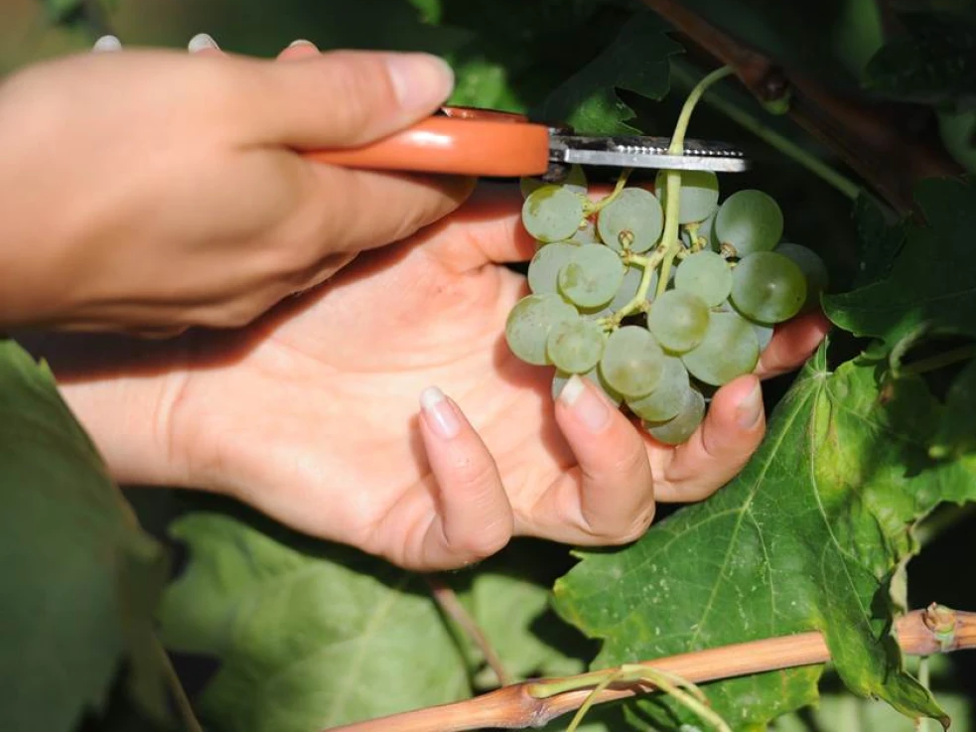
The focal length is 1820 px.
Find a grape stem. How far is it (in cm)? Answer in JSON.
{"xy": [669, 210], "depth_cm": 46.3}
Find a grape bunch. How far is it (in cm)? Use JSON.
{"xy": [655, 291], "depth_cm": 47.4}
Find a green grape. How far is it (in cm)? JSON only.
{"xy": [767, 287], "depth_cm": 46.1}
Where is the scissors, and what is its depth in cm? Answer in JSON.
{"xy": [524, 148], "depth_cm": 44.1}
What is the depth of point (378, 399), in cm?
52.1
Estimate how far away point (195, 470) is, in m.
0.522
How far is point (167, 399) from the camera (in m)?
0.521
